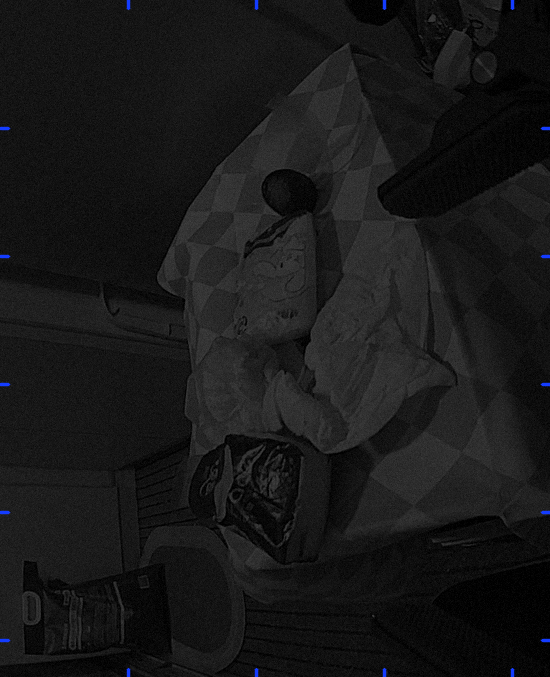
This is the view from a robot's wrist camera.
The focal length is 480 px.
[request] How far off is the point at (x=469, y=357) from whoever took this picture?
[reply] Roughly 17.7 cm
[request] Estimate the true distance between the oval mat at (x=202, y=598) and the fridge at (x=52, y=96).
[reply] Roughly 111.6 cm
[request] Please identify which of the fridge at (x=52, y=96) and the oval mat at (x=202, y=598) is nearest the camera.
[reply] The fridge
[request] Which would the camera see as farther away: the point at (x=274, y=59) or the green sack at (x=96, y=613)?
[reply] The green sack at (x=96, y=613)
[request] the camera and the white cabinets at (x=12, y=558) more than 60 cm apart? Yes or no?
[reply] Yes
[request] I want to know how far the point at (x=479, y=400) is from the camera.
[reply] Roughly 17.1 cm
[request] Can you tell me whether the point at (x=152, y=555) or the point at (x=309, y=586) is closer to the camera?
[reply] The point at (x=309, y=586)
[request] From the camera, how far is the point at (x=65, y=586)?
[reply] Roughly 110.7 cm
